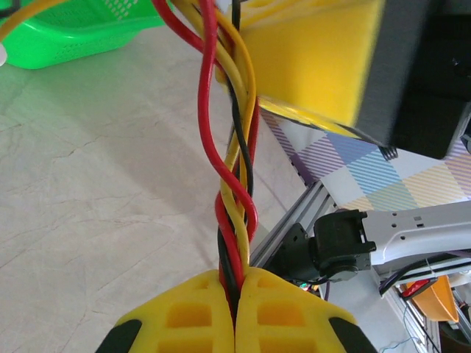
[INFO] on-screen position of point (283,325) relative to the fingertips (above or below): below
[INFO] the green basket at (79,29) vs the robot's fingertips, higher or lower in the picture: higher
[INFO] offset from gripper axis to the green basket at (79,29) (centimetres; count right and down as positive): [-15, -8]
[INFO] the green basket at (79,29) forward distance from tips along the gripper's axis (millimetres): 244
